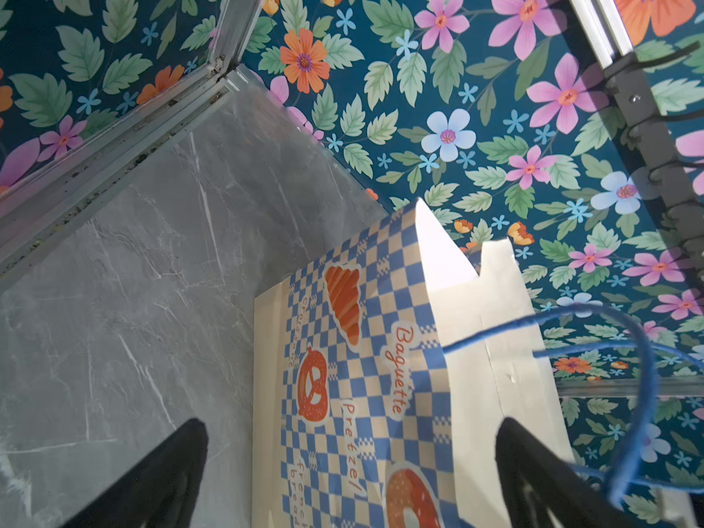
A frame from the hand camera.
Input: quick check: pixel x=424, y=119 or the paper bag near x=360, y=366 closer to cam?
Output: It's the paper bag near x=360, y=366.
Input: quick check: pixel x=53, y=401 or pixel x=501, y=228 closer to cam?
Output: It's pixel x=53, y=401.
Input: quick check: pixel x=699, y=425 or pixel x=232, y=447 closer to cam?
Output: It's pixel x=232, y=447.
